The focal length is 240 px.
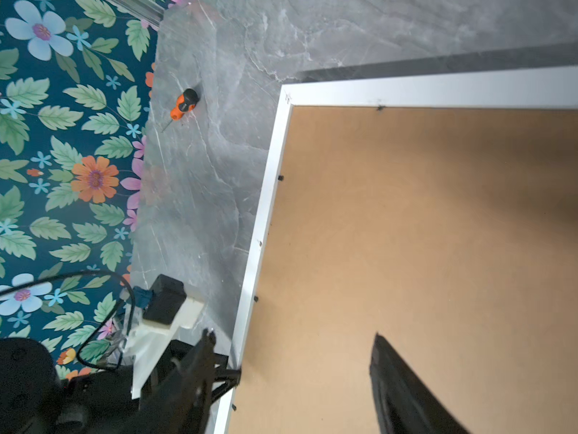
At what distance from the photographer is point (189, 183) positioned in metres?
0.426

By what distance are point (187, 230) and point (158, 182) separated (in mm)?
159

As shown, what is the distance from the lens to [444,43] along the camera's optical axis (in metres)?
0.177

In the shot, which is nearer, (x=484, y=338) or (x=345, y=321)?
(x=484, y=338)

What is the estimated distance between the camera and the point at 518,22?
5.92 inches

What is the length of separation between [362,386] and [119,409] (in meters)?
0.220

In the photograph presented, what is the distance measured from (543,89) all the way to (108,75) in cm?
74.2

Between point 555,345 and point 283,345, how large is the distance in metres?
0.211

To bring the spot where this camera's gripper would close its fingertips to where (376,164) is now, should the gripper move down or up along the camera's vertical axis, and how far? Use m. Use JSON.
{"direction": "up", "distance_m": 0.090}

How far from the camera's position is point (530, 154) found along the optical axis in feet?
0.473

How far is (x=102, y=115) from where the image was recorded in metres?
0.565

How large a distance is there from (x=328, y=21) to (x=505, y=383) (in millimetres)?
314

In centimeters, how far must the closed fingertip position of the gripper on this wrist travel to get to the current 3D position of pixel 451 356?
13.9

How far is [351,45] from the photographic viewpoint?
0.226m

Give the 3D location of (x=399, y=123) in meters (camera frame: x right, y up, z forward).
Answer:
(0.089, 0.071, 0.194)

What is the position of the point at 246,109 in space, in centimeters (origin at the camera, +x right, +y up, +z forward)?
(-5.8, 13.7, 32.7)

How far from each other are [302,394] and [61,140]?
0.666 m

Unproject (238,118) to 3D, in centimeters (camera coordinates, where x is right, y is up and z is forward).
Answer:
(-7.0, 13.0, 33.7)

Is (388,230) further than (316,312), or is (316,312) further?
(316,312)

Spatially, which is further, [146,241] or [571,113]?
[146,241]

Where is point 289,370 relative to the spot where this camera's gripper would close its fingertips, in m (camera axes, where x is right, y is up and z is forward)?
(0.002, -0.102, 0.162)

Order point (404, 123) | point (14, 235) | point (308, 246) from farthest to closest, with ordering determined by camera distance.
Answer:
point (14, 235) > point (308, 246) > point (404, 123)

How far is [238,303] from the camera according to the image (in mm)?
331

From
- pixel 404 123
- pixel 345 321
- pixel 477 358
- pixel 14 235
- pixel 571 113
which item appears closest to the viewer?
pixel 571 113

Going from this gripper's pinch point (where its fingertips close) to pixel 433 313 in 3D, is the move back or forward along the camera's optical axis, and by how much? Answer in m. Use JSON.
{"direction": "forward", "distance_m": 0.080}

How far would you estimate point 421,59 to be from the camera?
0.614 feet

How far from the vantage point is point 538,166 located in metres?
0.142
